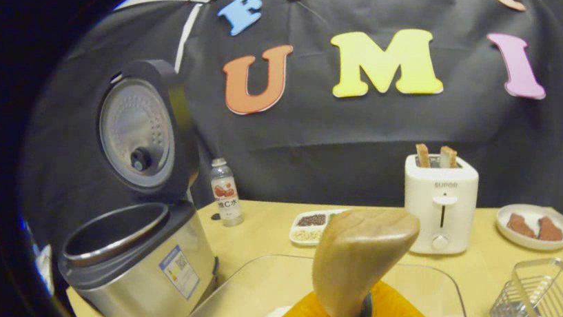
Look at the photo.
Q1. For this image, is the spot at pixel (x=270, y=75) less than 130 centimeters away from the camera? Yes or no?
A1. yes

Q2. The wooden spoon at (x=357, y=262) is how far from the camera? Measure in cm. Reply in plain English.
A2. The depth at the wooden spoon at (x=357, y=262) is 7.3 centimeters.

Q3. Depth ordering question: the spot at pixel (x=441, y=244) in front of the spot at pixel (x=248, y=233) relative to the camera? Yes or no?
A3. yes

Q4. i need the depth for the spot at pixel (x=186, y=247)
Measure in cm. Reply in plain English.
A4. Measured from the camera, the spot at pixel (x=186, y=247) is 24.4 centimeters away.

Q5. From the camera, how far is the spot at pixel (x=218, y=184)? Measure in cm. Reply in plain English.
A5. From the viewpoint of this photo, the spot at pixel (x=218, y=184) is 55.8 centimeters away.

